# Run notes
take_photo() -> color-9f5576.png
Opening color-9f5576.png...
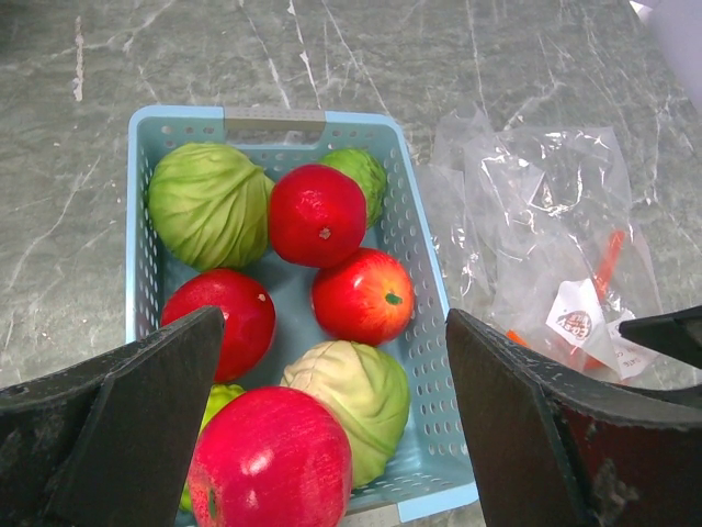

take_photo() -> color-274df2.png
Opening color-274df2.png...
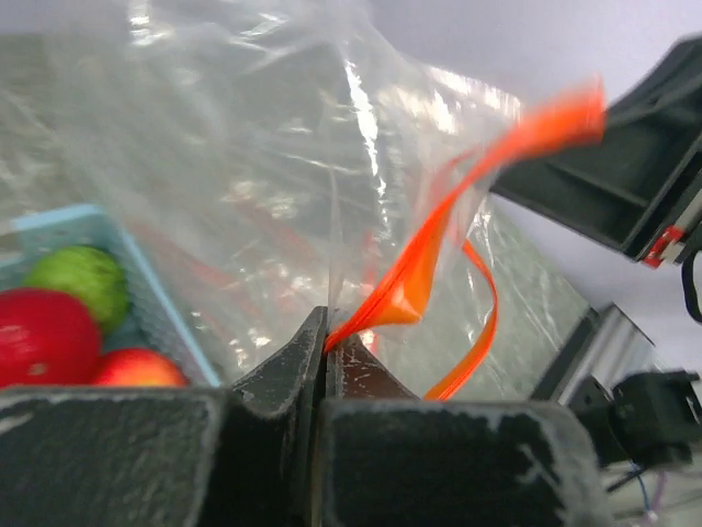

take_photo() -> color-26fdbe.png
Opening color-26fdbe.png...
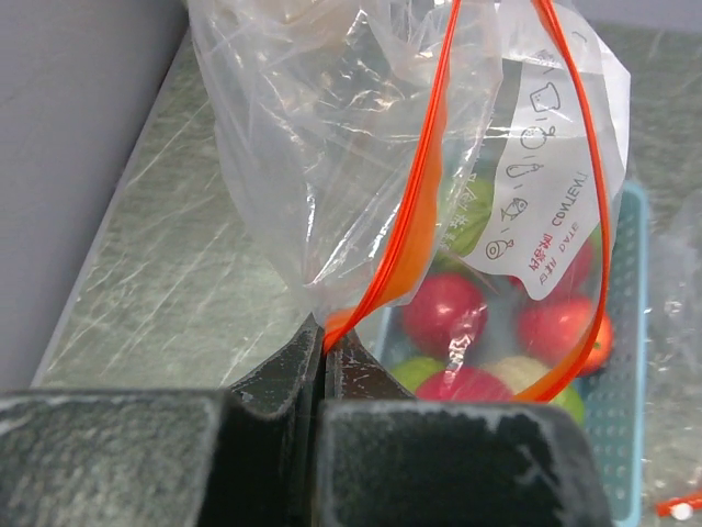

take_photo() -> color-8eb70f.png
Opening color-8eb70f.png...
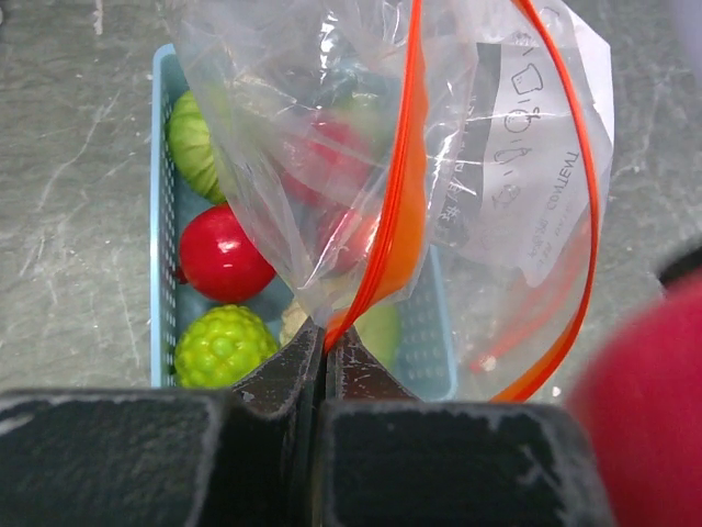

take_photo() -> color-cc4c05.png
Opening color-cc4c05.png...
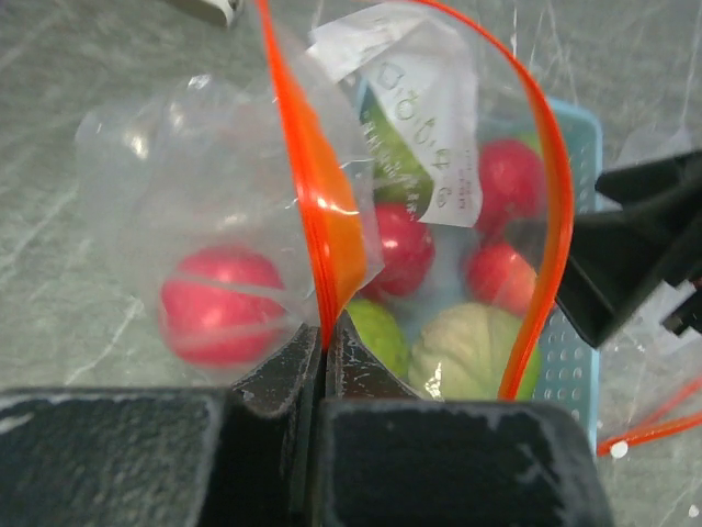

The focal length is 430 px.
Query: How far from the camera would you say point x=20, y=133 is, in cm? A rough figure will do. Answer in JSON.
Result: {"estimate_cm": 36}
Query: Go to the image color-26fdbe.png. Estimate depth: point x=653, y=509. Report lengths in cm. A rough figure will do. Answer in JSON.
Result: {"estimate_cm": 37}
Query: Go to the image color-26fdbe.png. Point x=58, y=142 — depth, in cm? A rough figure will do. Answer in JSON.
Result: {"estimate_cm": 43}
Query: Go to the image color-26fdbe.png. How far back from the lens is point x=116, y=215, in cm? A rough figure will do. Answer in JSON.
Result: {"estimate_cm": 48}
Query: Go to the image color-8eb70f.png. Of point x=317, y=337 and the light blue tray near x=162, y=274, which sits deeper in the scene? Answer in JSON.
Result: {"estimate": "light blue tray near x=162, y=274"}
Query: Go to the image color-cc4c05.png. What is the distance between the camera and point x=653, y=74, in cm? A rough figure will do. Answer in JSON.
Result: {"estimate_cm": 51}
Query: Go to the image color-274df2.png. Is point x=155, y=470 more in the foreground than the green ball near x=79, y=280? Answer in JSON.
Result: {"estimate": true}
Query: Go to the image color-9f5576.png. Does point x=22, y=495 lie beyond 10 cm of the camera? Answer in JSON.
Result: {"estimate": false}
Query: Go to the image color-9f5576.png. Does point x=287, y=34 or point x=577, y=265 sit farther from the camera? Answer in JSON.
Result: {"estimate": "point x=287, y=34"}
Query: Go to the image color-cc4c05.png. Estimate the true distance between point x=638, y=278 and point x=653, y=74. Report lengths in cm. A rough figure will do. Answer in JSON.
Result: {"estimate_cm": 47}
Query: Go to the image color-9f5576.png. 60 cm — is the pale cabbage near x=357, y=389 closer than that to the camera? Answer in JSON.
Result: {"estimate": true}
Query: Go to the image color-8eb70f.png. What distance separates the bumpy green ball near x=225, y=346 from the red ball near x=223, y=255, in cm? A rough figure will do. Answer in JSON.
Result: {"estimate_cm": 6}
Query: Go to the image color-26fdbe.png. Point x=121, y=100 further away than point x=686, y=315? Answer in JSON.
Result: {"estimate": true}
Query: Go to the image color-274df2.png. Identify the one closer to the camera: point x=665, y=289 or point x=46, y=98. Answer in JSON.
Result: {"estimate": "point x=46, y=98"}
